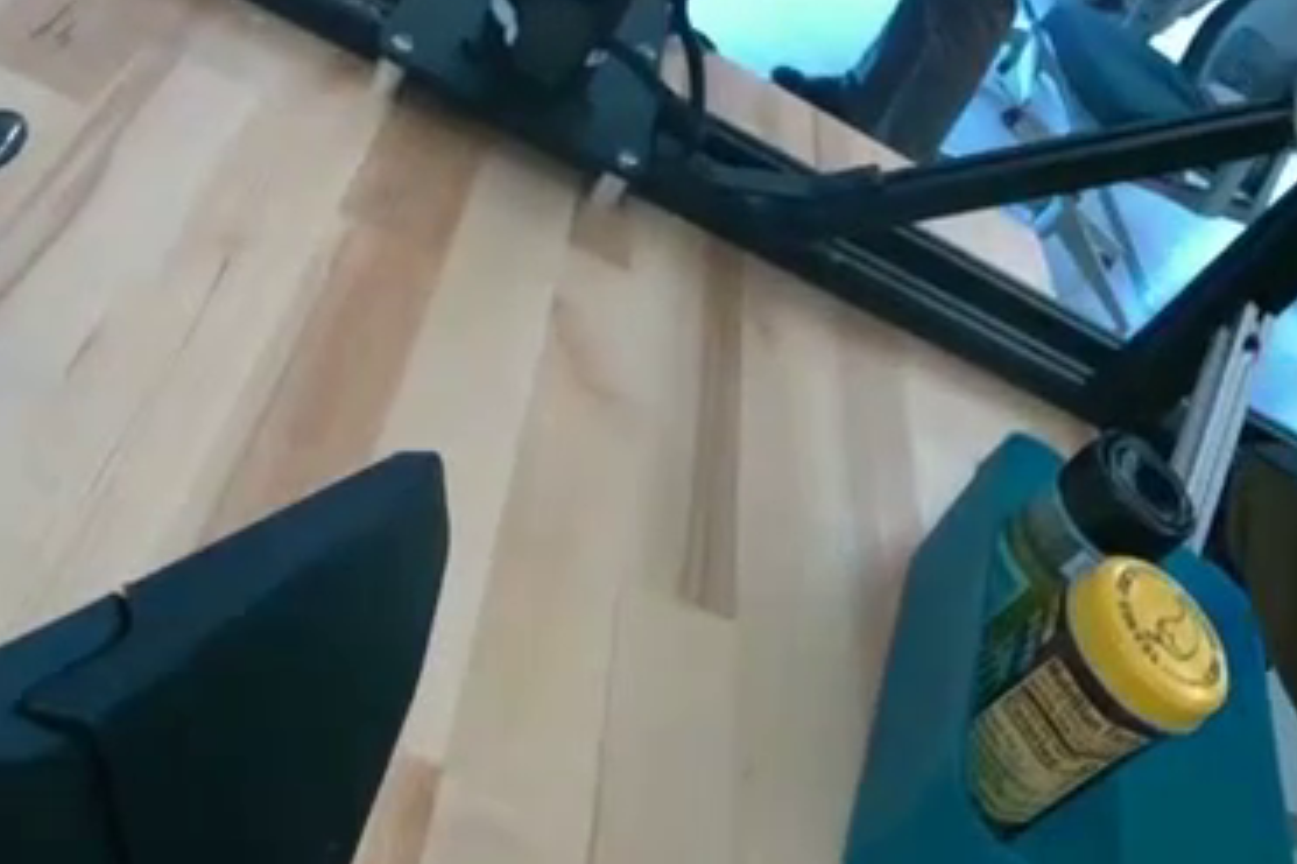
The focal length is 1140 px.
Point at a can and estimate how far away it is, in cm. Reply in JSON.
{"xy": [1116, 666], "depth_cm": 30.3}
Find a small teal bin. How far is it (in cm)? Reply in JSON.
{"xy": [1162, 848], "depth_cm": 38.6}
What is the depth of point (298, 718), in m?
0.077
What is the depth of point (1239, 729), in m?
0.398
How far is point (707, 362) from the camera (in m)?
0.477
